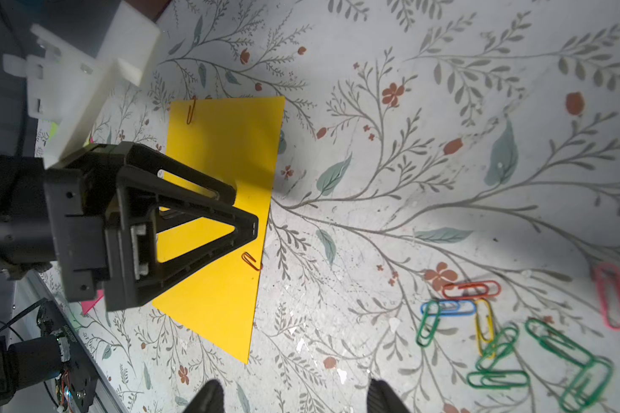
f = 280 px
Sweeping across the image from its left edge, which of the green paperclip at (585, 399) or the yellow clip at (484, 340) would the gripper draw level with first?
The yellow clip
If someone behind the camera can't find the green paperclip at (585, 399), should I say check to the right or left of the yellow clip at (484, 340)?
Right
